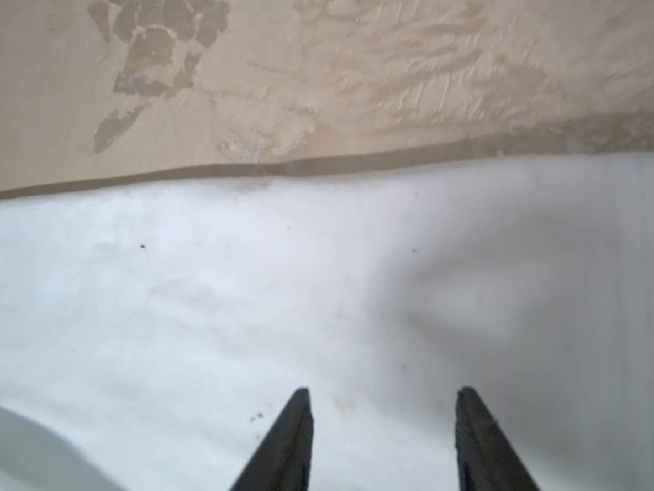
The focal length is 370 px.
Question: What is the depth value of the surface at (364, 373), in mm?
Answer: 135 mm.

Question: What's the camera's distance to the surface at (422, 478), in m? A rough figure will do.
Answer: 0.13 m.

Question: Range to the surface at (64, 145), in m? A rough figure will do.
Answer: 0.21 m.

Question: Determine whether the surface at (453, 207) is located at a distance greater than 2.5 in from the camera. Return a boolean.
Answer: True

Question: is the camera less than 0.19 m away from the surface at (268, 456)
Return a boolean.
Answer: True

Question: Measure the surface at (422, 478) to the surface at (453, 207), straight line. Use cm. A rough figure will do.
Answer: 8 cm.

